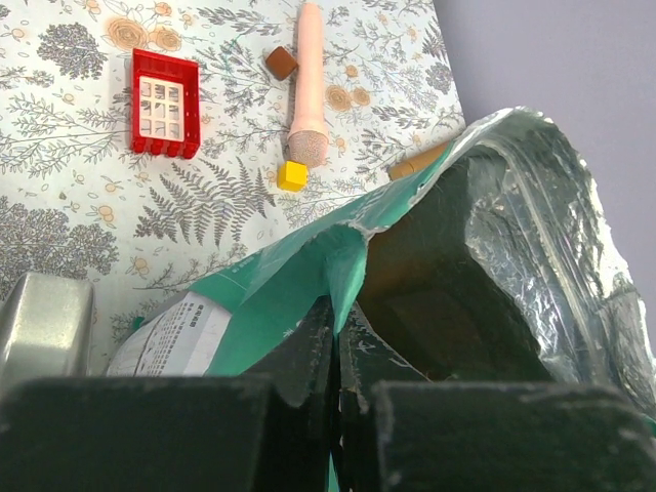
[request] Compute the depth of the point at (x=284, y=379) in camera coordinates.
[reply] About 79 mm.
[request] between the point at (x=355, y=136) and the point at (x=260, y=403) which is further from camera
[reply] The point at (x=355, y=136).
[request] Which is nearest the camera out of the point at (x=543, y=194) and the point at (x=352, y=181)?
[reply] The point at (x=543, y=194).
[request] What's the camera's distance to the point at (x=111, y=45)?
[reply] About 468 mm.
[request] Can you tell how far the point at (x=85, y=77) is from the camera?
[reply] About 448 mm.
[request] Next, the distance between the point at (x=284, y=379) and the point at (x=352, y=181).
[reply] About 515 mm.
[request] I'm wondering how far the point at (x=111, y=45) is from the point at (x=260, y=403).
[reply] About 533 mm.
